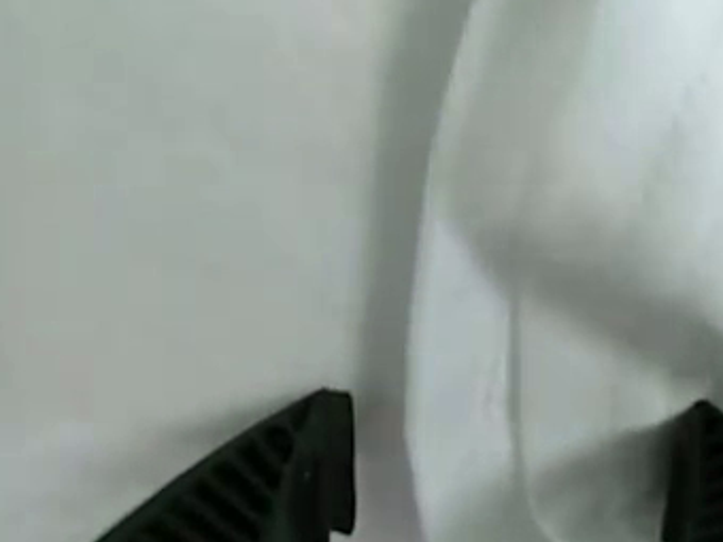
Taking 20 centimetres as the threshold, is the point at [632, 387] beyond it from the camera? (yes/no)
no
Kindly provide the distance between the point at [171, 185] and the point at [632, 387].
6.1 centimetres
What depth does the camera see the point at [171, 185] at?
11.2 centimetres
